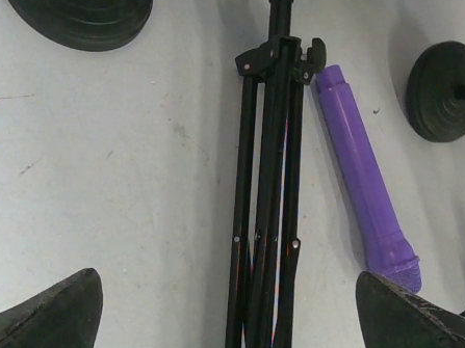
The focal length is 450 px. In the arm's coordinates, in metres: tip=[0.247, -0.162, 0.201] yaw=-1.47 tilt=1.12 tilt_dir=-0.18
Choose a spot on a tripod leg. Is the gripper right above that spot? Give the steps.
Tripod leg: at (238, 300)
Spot straight below the gripper: (94, 291)
Gap right in the image ≈ 0.107 m
Gap up in the image ≈ -0.008 m
Image right, in the arm's axes = (cos(yaw), sin(yaw)) = (cos(-1.47), sin(-1.47)) = (0.101, -0.995)
Image up, in the arm's axes = (-sin(yaw), cos(yaw)) = (0.995, 0.101)
Move = gap right × image right + gap up × image up = 0.107 × (0.101, -0.995) + (-0.008) × (0.995, 0.101) = (0.003, -0.107) m
Goal = tip + move = (0.247, -0.162) + (0.003, -0.107) = (0.250, -0.269) m
Length of the move = √(0.003² + (-0.107)²) = 0.107 m
Lined up (within 0.02 m)? 0.107 ≥ 0.02, so no
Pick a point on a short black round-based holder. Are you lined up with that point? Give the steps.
Short black round-based holder: at (88, 11)
Spot straight below the gripper: (94, 291)
Gap right in the image ≈ -0.016 m
Gap up in the image ≈ 0.200 m
Image right, in the arm's axes = (cos(yaw), sin(yaw)) = (cos(-1.47), sin(-1.47)) = (0.101, -0.995)
Image up, in the arm's axes = (-sin(yaw), cos(yaw)) = (0.995, 0.101)
Move = gap right × image right + gap up × image up = -0.016 × (0.101, -0.995) + 0.200 × (0.995, 0.101) = (0.197, 0.036) m
Goal = tip + move = (0.247, -0.162) + (0.197, 0.036) = (0.444, -0.126) m
Length of the move = √(0.197² + 0.036²) = 0.200 m
Lined up (within 0.02 m)? 0.200 ≥ 0.02, so no
